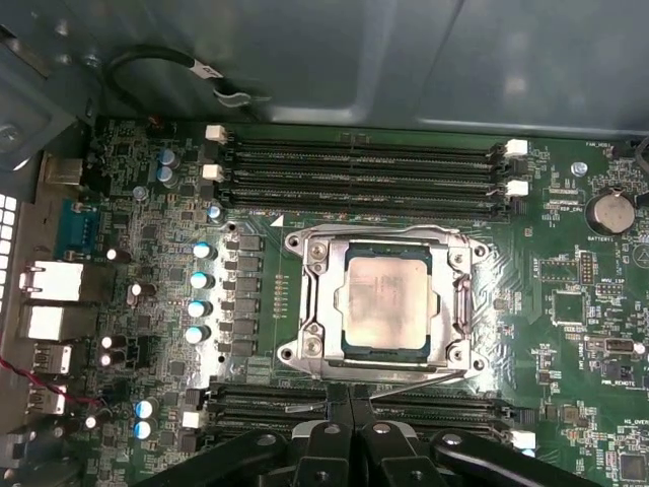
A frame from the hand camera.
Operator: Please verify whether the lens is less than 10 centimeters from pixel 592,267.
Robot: No.
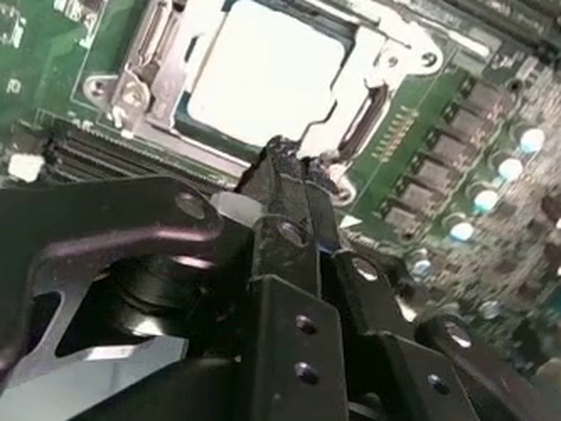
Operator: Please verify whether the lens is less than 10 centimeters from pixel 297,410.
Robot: Yes.
